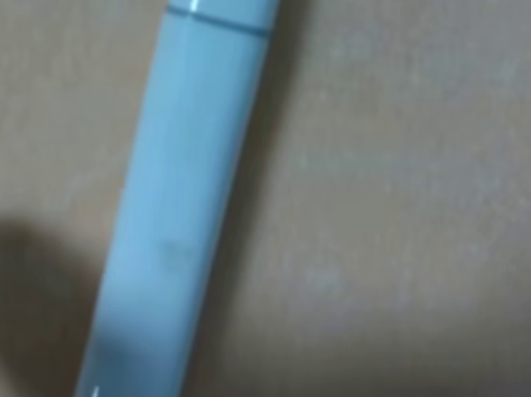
Input: which direction should the robot hand go, and how much, to face the pen straight on
Roughly is fine. Use a full sentence.
Output: The alignment correction needed for the pen in the gripper frame is 1 cm left and 3 cm up.
Input: Estimate the distance from the camera to the pen. Roughly is fine. Use a full sentence.
Output: The camera is separated from the pen by 11 cm.
